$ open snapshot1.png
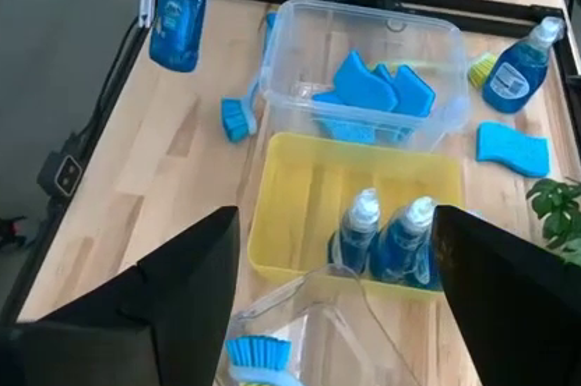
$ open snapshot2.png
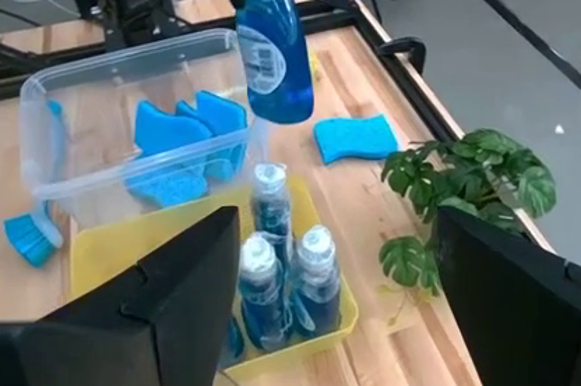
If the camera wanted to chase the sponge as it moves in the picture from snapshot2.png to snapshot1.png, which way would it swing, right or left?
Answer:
right
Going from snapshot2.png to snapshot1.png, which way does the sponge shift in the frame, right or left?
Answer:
right
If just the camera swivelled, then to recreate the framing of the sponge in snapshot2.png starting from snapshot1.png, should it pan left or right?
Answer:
right
